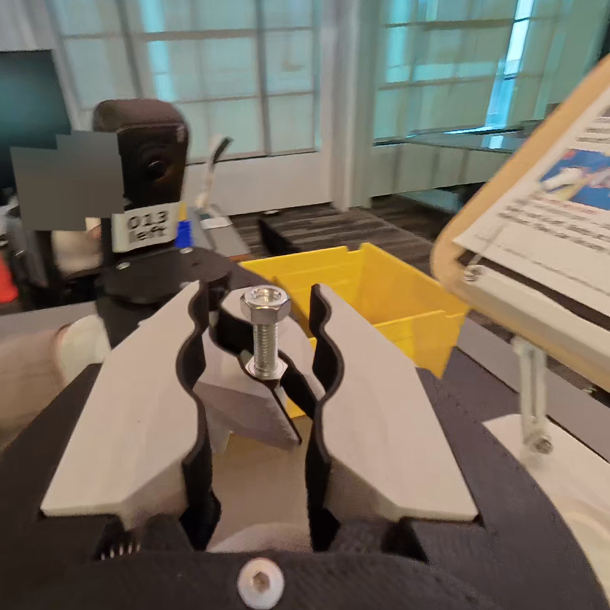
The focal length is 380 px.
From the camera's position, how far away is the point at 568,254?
0.25 meters

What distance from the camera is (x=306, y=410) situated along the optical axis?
0.508 feet

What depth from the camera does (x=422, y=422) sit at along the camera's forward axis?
0.264 ft

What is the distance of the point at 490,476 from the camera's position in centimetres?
7.1

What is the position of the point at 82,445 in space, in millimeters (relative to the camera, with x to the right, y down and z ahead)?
(-43, 27, 66)

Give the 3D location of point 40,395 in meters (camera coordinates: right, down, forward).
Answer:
(-0.205, 0.071, 0.264)

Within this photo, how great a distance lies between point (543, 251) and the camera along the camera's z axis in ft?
0.85

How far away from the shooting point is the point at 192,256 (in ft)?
0.74

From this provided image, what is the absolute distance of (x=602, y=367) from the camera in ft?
0.65

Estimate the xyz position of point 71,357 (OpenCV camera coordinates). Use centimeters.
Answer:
(-17.1, 4.0, 25.3)

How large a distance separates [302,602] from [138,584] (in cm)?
2.1

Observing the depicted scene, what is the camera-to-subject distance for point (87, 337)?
0.25m

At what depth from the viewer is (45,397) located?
0.866 feet
